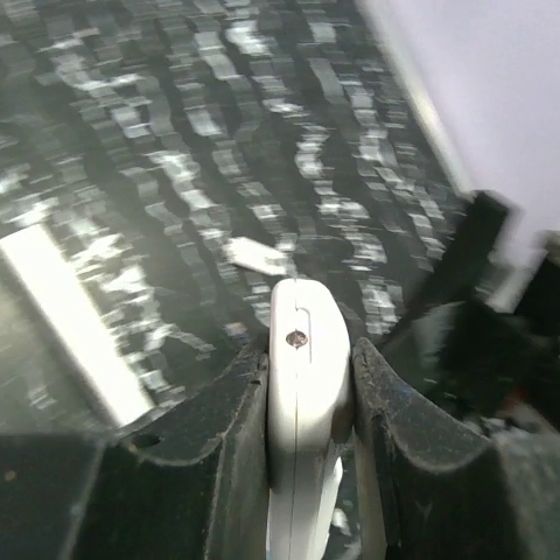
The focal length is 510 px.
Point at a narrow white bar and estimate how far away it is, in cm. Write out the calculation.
Pixel: (29, 251)
Edges: (17, 232), (138, 416)
Size in pixels = √((138 − 17)² + (416 − 232)²) = 220 px
True size ≈ 15.1 cm
Distance from the camera = focal length × true size ÷ size in pixels = 510 × 15.1 ÷ 220 = 35.0 cm
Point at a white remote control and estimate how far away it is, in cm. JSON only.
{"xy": [310, 407], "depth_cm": 10.9}
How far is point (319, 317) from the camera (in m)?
0.123
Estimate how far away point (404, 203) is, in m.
0.656
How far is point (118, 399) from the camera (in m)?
0.352
